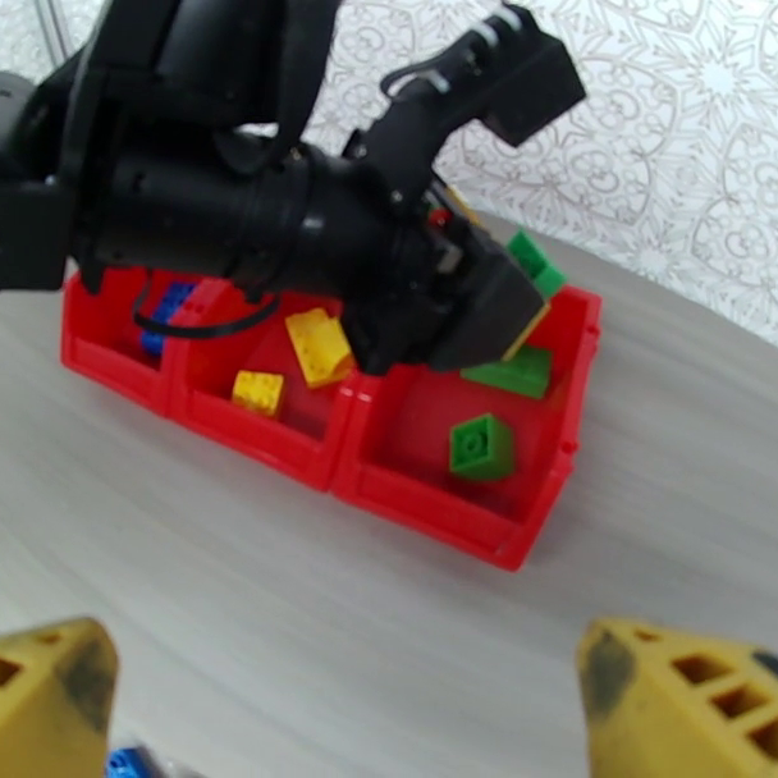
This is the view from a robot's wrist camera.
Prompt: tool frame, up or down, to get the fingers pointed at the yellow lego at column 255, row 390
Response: Down.

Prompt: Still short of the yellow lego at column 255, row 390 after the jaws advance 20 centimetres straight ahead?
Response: Yes.

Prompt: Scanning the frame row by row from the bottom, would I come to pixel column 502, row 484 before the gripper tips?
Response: No.

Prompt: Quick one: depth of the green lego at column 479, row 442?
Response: 33.1 centimetres.

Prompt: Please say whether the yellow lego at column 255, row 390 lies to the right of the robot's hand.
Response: No.

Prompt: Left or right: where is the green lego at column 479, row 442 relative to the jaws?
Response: Right.

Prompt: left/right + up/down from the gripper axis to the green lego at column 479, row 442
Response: Right 7.6 centimetres and down 9.5 centimetres.

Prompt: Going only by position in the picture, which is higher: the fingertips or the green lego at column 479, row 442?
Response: The green lego at column 479, row 442.

